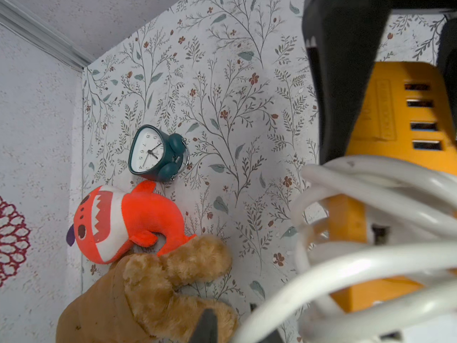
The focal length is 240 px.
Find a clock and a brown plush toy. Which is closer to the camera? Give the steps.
Clock: pixel (158, 154), depth: about 41.3 cm
Brown plush toy: pixel (130, 311), depth: about 29.9 cm
Compare the depths: 29.9 < 41.3
Answer: brown plush toy
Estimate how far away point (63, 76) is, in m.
0.619
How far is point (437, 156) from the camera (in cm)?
10.2
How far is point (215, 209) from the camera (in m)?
0.394
